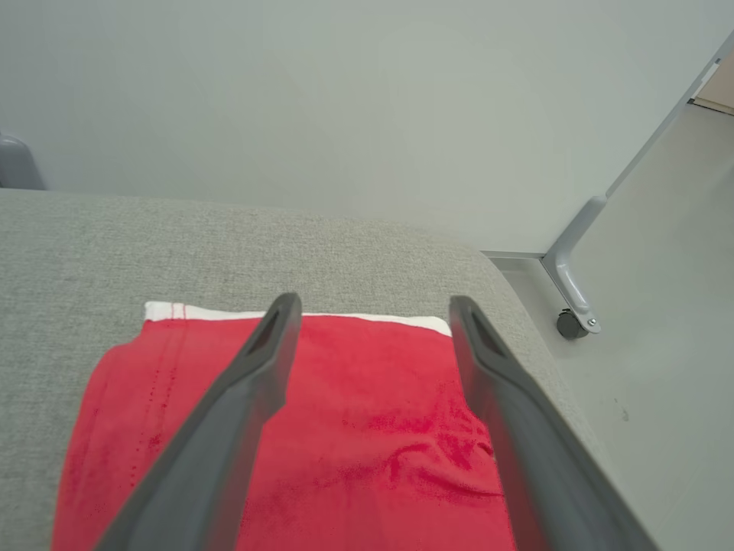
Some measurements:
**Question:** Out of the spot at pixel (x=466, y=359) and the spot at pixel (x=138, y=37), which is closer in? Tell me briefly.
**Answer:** the spot at pixel (x=466, y=359)

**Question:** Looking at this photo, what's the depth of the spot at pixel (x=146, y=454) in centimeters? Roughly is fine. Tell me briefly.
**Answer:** Around 11 cm.

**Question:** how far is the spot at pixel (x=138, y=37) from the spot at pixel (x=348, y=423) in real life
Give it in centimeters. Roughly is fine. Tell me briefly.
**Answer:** About 48 cm apart.

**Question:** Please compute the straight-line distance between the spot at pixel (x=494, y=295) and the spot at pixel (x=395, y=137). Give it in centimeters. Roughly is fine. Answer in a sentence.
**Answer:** They're about 34 cm apart.

